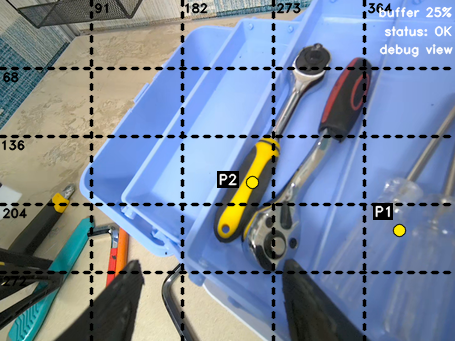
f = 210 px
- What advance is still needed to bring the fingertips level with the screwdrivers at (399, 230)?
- 1.1 centimeters
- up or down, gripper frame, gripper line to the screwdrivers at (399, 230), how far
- 1.3 centimeters up
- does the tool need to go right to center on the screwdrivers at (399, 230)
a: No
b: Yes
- b
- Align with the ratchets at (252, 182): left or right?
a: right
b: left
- a
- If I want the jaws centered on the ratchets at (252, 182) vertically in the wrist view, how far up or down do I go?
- 1.9 centimeters up
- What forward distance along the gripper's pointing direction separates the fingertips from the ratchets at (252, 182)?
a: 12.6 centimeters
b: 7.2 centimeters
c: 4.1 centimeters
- c
